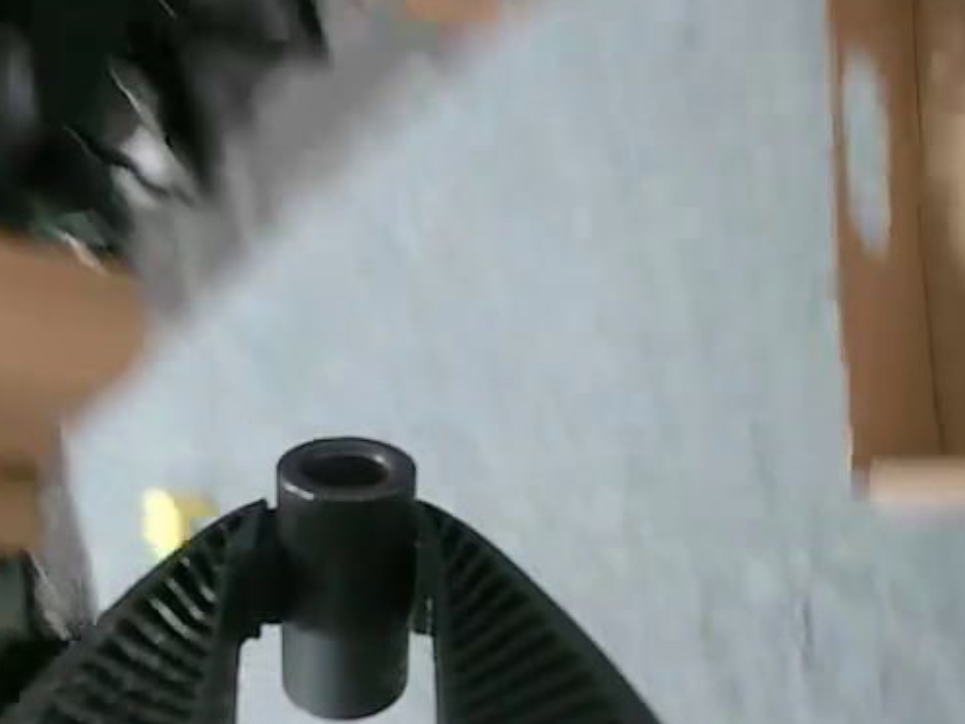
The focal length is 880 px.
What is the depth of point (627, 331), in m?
0.321
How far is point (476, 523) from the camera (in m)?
0.378
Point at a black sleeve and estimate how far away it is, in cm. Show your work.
Position in the image: (345, 626)
Edges: (346, 438), (346, 719)
Apparent size = 719 − 438 = 281 px
True size ≈ 4.3 cm
Depth = focal length × true size ÷ apparent size = 880 × 4.3 ÷ 281 = 13.5 cm
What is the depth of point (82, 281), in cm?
181.4
